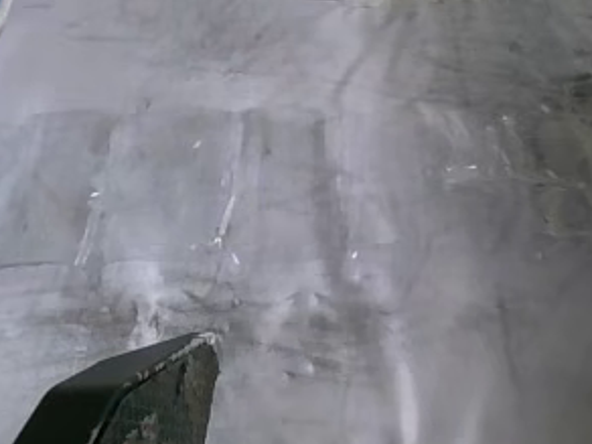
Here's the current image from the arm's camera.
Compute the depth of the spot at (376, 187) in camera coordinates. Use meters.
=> About 0.123 meters.
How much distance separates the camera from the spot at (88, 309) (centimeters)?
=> About 11.3 centimeters.
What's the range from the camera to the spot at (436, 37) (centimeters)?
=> About 15.0 centimeters.
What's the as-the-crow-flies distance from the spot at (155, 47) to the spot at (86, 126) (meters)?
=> About 0.024 meters.
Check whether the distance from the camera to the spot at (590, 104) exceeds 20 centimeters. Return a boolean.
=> False
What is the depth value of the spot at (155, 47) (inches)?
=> About 6.1 inches.
